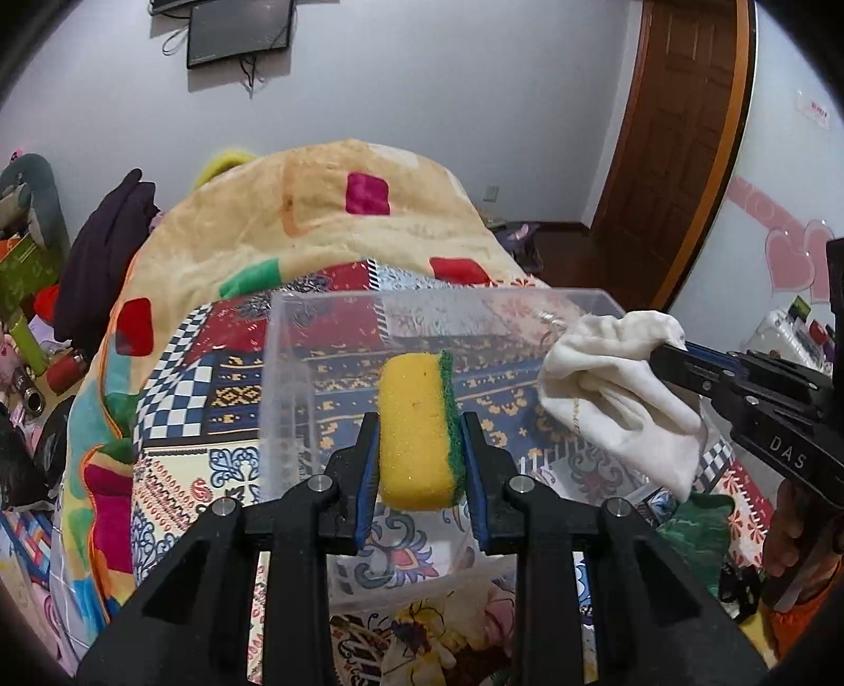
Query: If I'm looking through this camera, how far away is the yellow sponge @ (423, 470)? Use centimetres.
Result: about 9.6 centimetres
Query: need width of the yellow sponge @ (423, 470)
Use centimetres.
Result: about 2.7 centimetres
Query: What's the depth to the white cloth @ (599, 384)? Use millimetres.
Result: about 160 millimetres
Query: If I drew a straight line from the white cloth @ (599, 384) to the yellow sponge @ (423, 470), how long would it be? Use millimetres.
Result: about 118 millimetres
